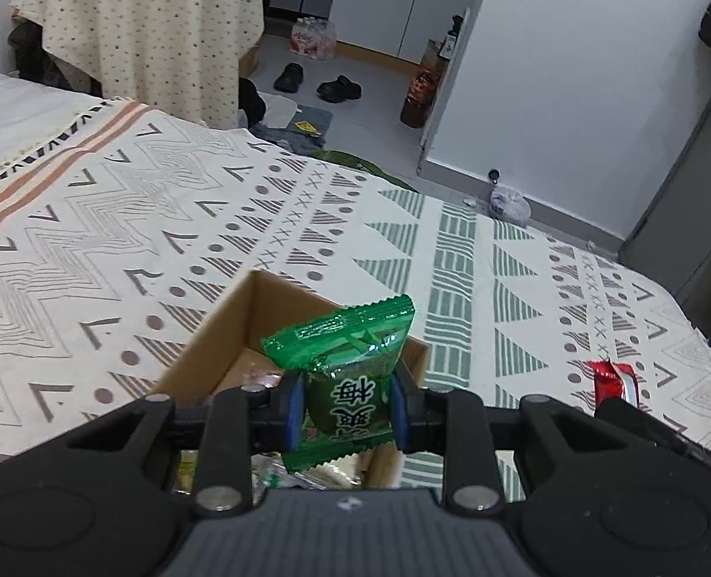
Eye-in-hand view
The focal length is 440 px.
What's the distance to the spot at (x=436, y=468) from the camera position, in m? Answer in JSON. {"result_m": 0.357}
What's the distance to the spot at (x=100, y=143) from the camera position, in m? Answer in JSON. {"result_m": 0.587}
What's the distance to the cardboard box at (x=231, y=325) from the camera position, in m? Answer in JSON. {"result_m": 0.333}
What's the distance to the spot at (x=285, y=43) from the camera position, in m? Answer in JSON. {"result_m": 2.388}
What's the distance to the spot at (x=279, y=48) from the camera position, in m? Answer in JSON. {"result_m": 2.308}
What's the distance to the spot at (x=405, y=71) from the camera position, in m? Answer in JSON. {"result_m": 2.437}
